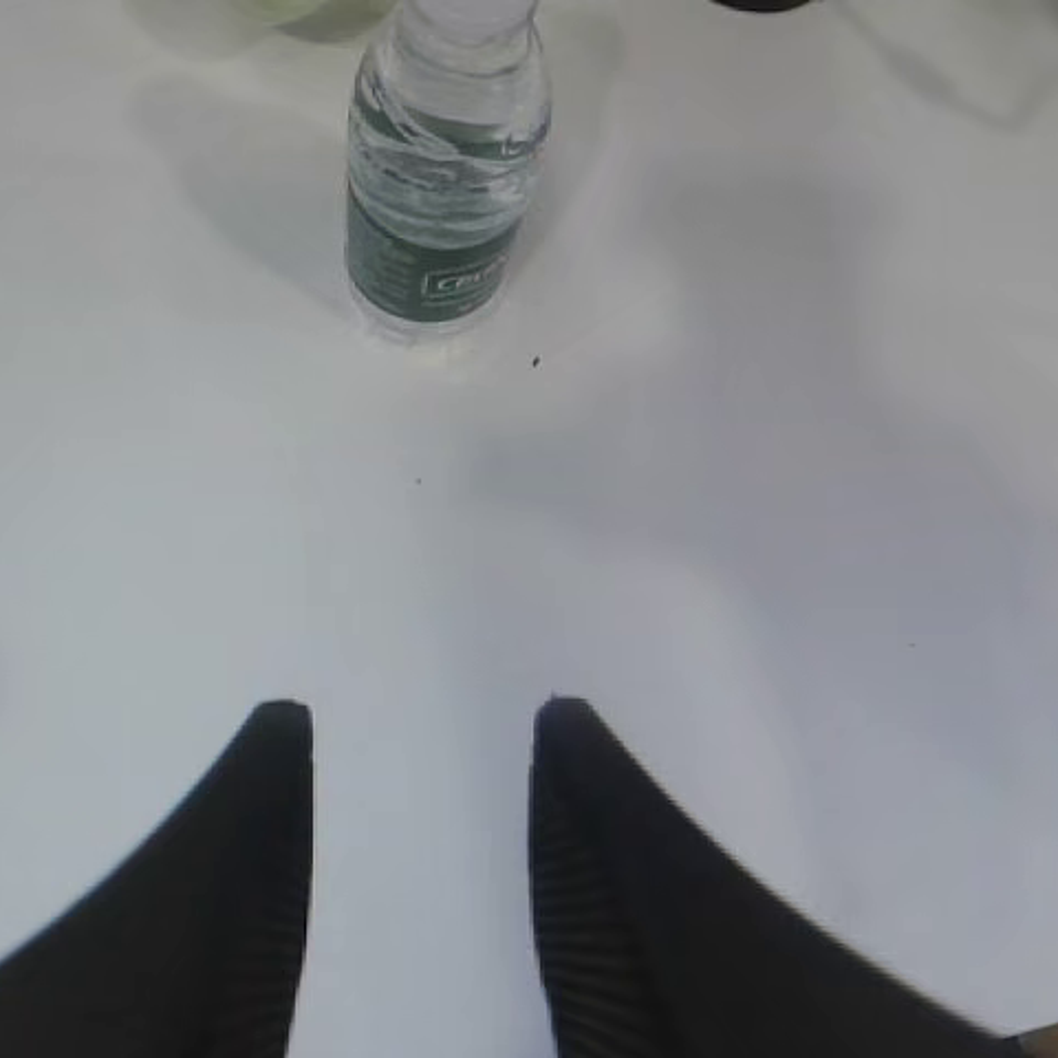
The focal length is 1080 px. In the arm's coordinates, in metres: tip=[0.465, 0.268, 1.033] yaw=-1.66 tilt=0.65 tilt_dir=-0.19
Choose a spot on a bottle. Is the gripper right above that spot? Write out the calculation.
Bottle: pixel (448, 179)
Where the gripper would land: (355, 791)
Error right in the image ≈ 0.020 m
Error up in the image ≈ 0.168 m
Image right, in the arm's axes = (cos(yaw), sin(yaw)) = (cos(-1.66), sin(-1.66)) = (-0.089, -0.996)
Image up, in the arm's axes = (-sin(yaw), cos(yaw)) = (0.996, -0.089)
Move = error right × image right + error up × image up = 0.020 × (-0.089, -0.996) + 0.168 × (0.996, -0.089) = (0.166, -0.035) m
New position = tip + move = (0.465, 0.268) + (0.166, -0.035) = (0.631, 0.233) m
Distance to move = √(0.166² + (-0.035)²) = 0.170 m
Lined up (within 0.02 m)? 0.170 ≥ 0.02, so no
